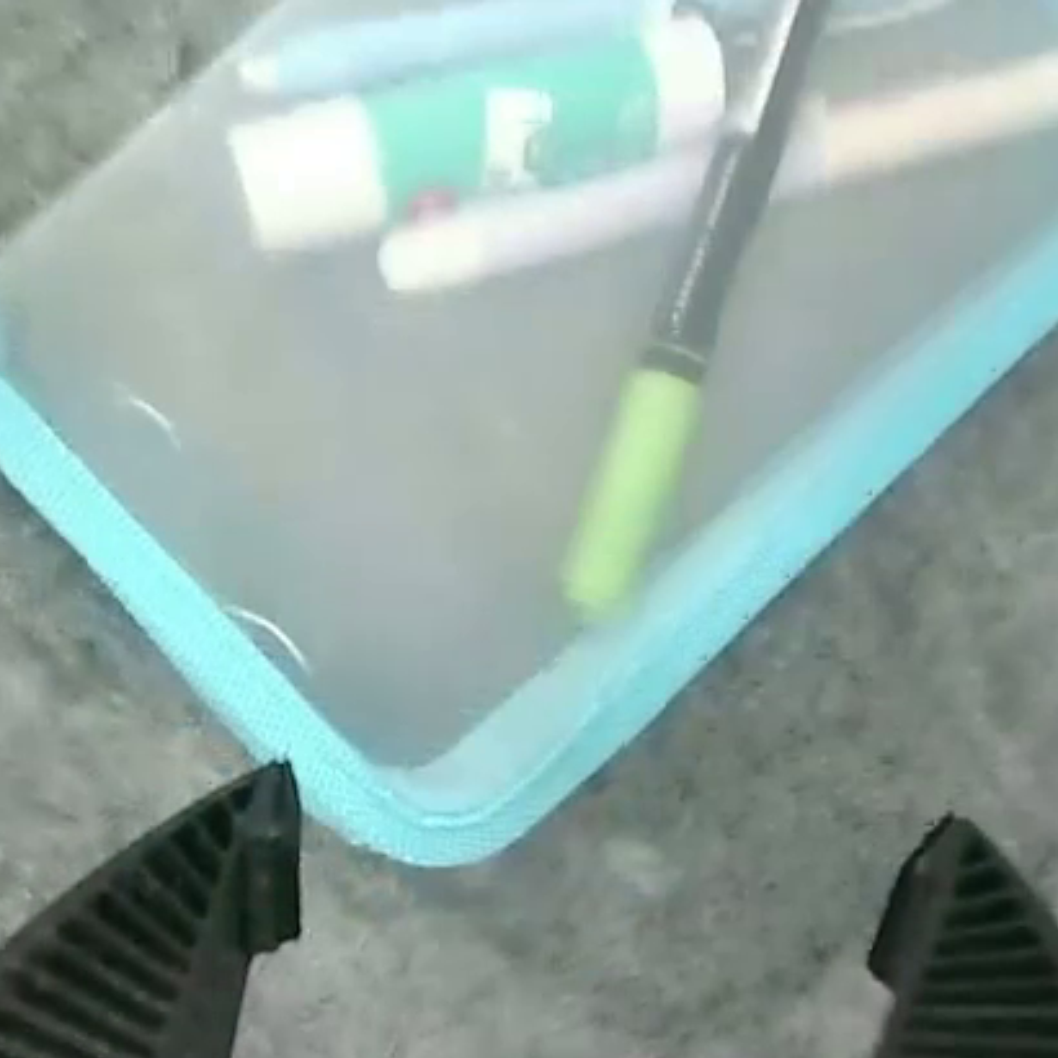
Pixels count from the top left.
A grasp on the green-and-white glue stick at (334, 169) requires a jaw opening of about 2 cm.
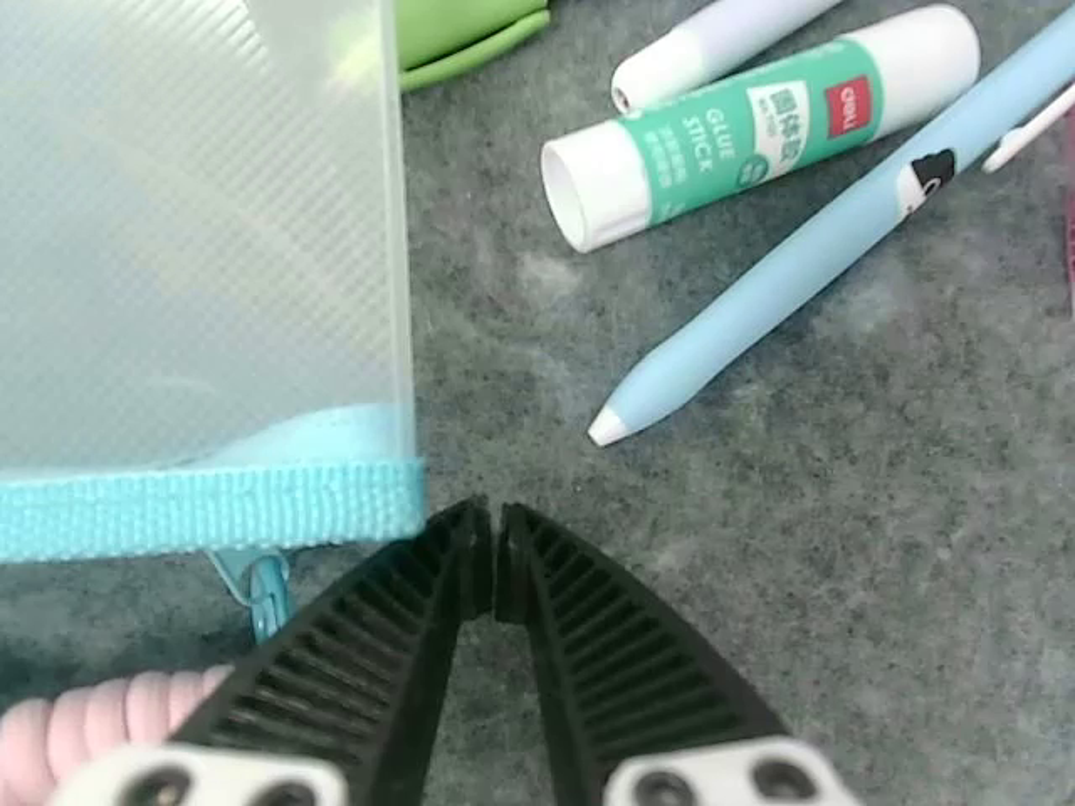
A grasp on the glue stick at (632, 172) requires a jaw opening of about 2 cm.
